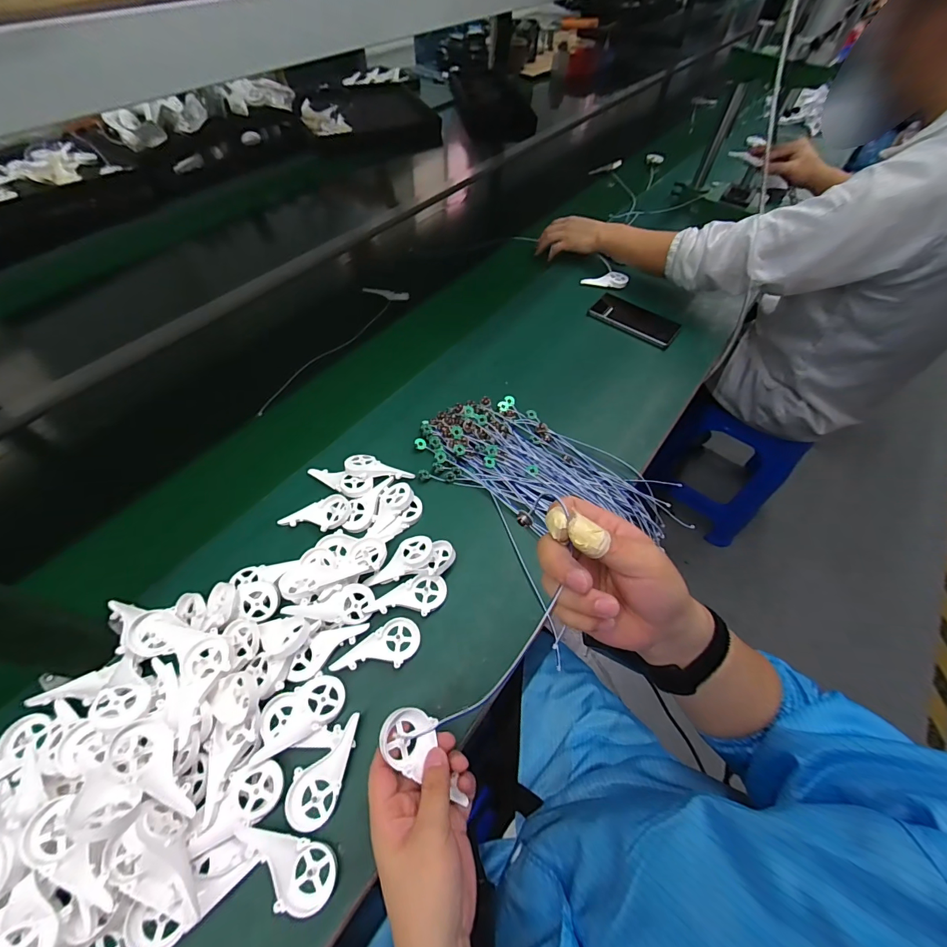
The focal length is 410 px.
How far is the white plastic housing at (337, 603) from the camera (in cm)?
44.9
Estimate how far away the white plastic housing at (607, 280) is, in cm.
84.8
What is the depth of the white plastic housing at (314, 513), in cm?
53.0
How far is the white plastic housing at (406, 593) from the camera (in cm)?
47.4
